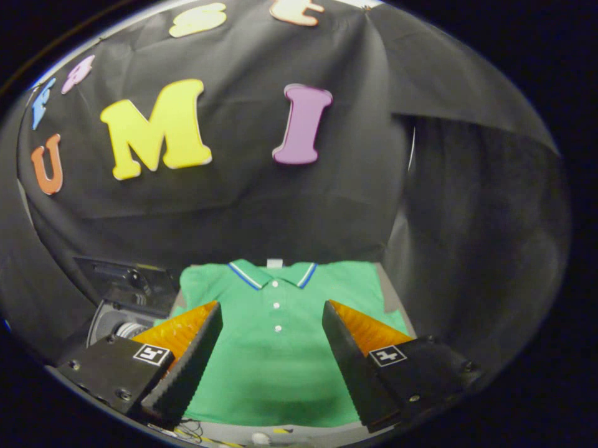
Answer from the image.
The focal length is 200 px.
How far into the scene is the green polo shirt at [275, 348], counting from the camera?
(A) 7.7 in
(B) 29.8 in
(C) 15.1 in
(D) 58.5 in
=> (A) 7.7 in
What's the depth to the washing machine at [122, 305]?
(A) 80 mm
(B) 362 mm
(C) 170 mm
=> (B) 362 mm
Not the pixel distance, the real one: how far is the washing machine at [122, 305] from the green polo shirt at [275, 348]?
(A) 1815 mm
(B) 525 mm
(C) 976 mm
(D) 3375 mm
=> (B) 525 mm
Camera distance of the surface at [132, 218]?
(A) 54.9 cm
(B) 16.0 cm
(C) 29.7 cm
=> (A) 54.9 cm
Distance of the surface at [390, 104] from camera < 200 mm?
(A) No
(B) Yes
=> (A) No
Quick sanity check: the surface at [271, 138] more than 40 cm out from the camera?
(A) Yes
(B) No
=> (A) Yes
